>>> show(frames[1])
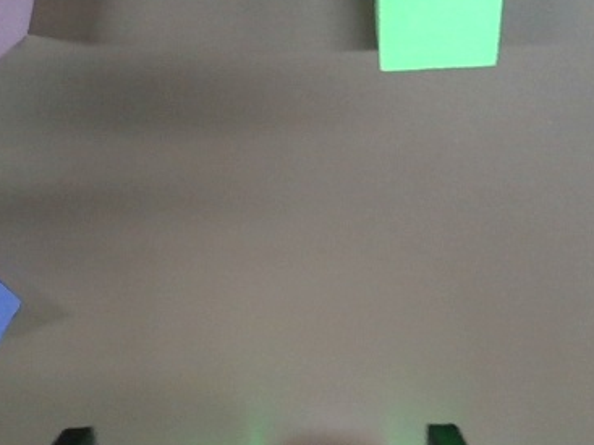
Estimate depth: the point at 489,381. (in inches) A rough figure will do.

21 inches

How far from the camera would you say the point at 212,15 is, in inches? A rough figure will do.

15 inches

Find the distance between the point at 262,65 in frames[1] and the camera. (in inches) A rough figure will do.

15 inches

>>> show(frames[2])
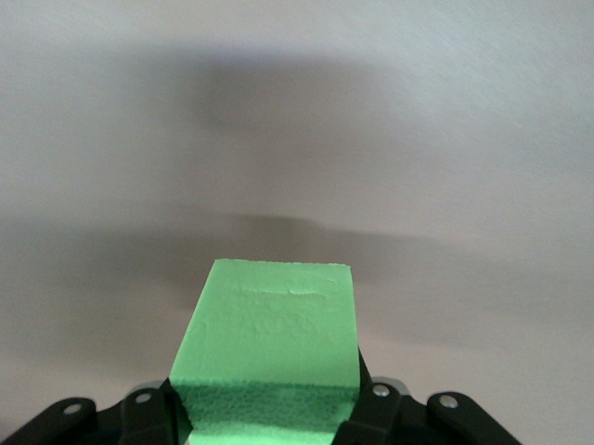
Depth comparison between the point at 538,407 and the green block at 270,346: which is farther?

the point at 538,407

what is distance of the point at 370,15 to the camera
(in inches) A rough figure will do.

7 inches

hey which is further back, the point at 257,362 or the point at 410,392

the point at 410,392

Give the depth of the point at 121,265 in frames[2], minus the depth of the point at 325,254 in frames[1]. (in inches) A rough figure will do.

-9 inches

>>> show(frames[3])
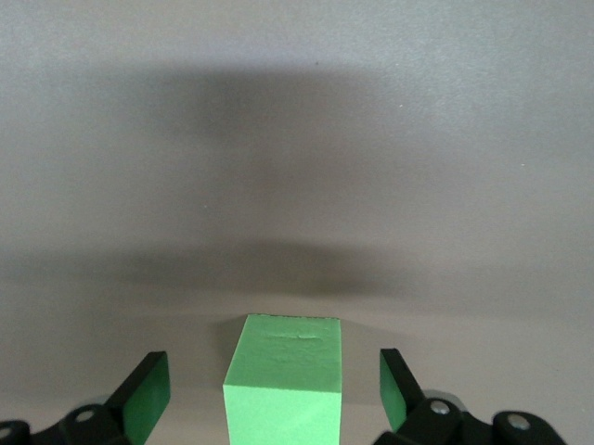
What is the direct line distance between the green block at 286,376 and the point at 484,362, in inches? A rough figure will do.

5 inches

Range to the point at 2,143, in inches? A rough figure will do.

8 inches

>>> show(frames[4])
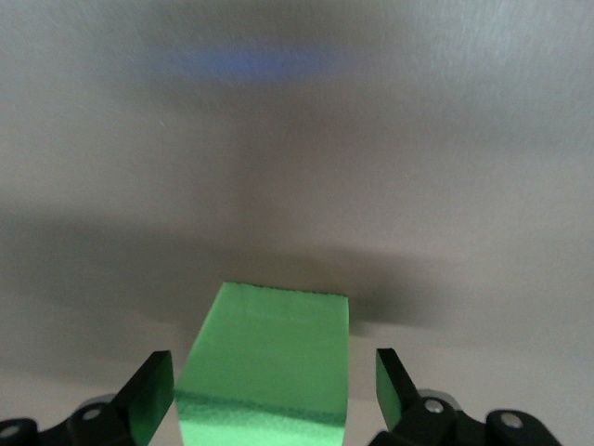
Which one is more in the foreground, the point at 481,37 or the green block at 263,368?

the point at 481,37

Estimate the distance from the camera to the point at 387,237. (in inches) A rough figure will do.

6 inches

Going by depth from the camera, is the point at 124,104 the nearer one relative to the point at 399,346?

yep

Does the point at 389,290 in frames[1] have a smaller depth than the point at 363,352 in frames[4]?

nope

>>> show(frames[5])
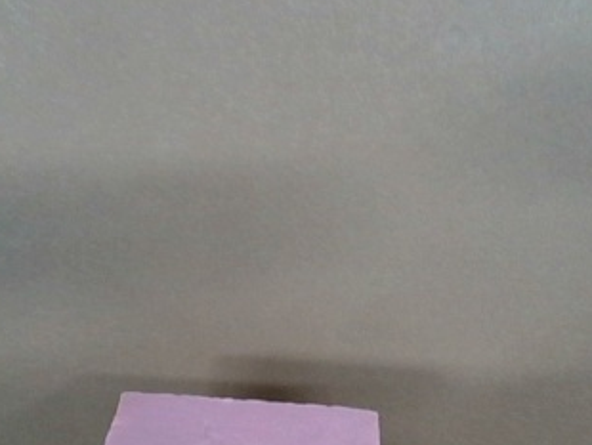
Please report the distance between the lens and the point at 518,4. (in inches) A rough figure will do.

7 inches

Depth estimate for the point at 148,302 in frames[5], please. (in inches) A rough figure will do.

8 inches

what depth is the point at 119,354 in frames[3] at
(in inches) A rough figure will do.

10 inches

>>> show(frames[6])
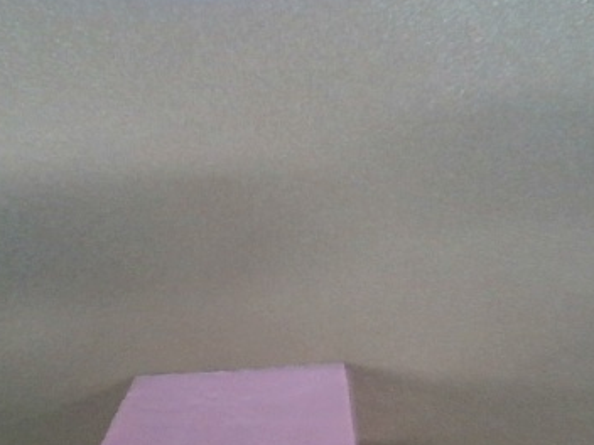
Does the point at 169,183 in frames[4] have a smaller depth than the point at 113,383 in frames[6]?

yep

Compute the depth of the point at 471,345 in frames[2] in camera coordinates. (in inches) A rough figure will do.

9 inches

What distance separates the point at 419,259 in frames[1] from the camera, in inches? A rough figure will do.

18 inches

